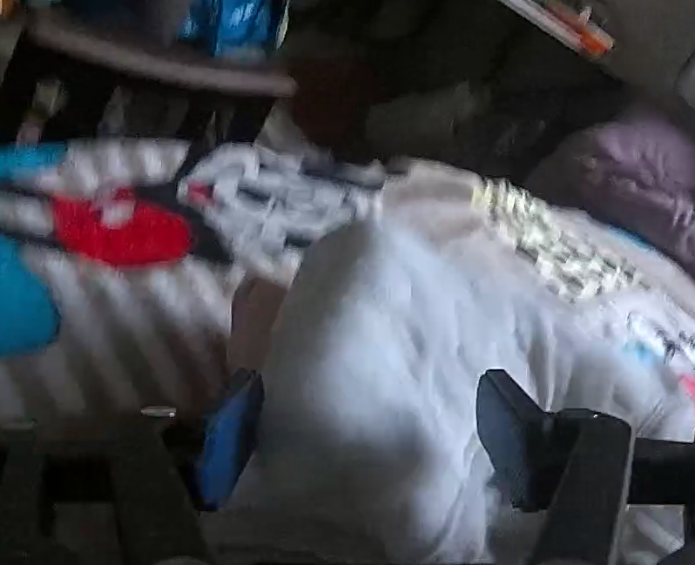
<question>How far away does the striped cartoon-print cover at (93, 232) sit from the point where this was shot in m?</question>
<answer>approx. 0.291m</answer>
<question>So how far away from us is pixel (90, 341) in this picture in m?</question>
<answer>approx. 0.236m</answer>
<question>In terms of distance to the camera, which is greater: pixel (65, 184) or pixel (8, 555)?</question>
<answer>pixel (65, 184)</answer>
